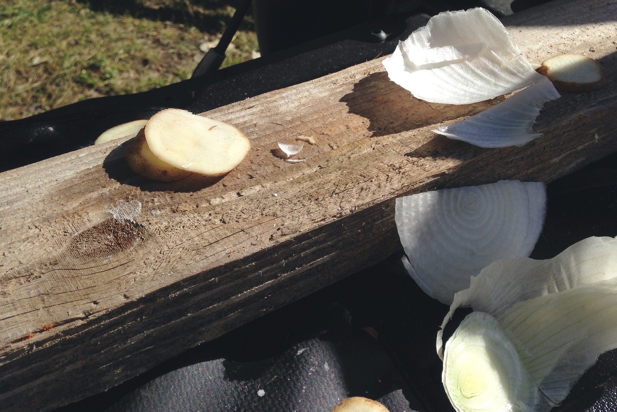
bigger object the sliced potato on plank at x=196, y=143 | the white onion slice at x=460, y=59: the white onion slice
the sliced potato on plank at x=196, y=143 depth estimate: 0.34 metres
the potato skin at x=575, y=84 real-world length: 0.04 metres
